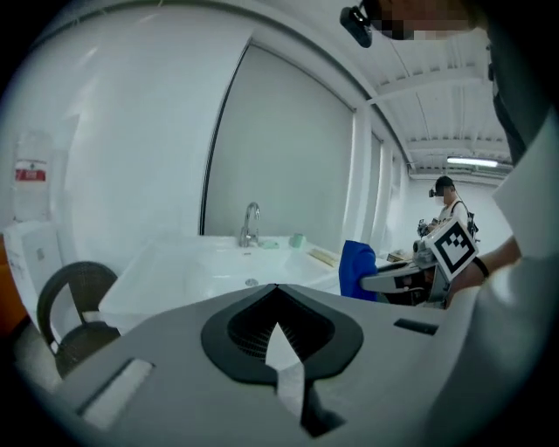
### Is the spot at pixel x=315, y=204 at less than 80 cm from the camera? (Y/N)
N

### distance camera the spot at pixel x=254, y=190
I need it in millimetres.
963 mm

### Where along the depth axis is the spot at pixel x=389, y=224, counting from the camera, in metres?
2.23 m

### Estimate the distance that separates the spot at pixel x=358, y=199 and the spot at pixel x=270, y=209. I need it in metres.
1.14 m

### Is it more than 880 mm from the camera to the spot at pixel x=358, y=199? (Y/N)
Y

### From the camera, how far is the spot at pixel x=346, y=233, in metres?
1.57 m

